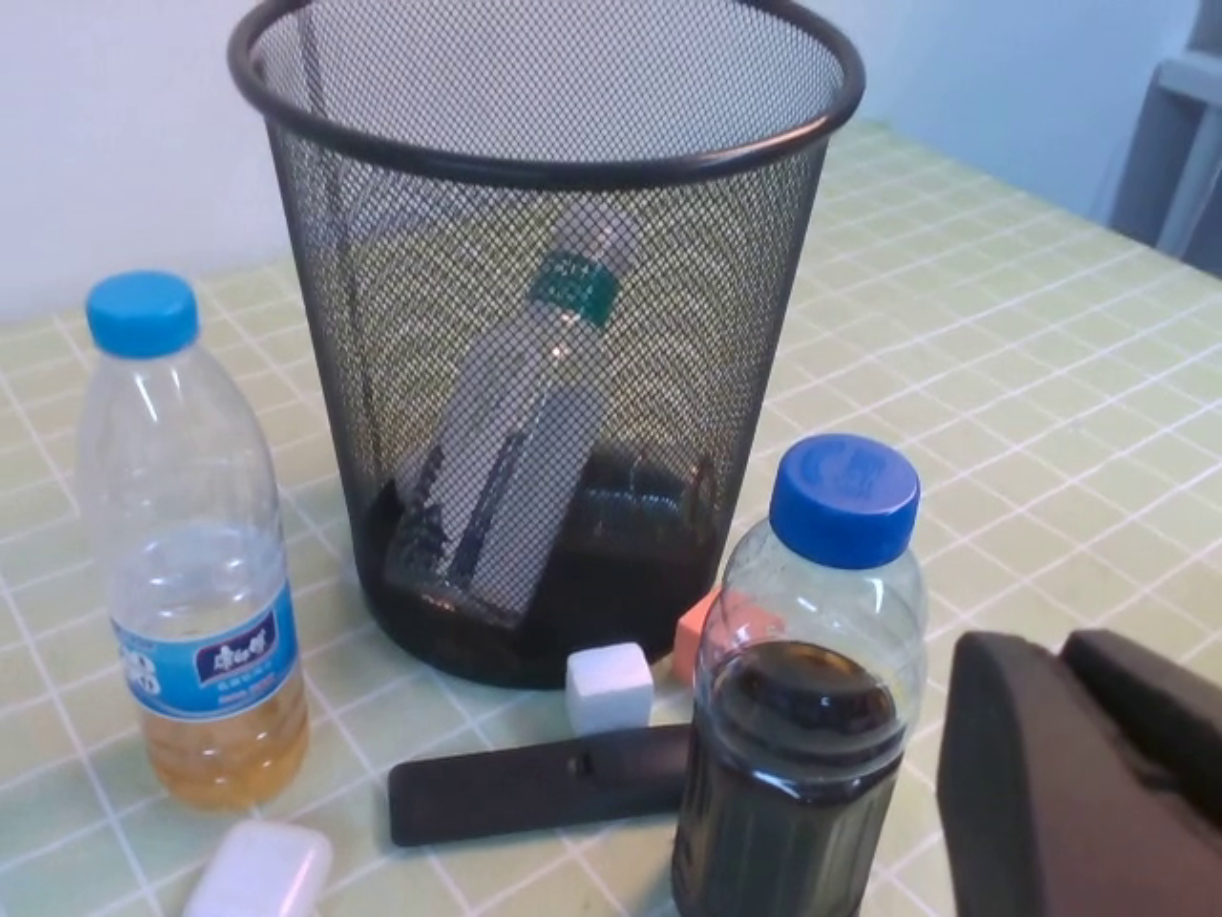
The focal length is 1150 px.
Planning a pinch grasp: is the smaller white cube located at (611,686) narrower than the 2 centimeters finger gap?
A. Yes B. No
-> B
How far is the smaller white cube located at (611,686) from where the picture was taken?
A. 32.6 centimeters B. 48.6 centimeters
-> B
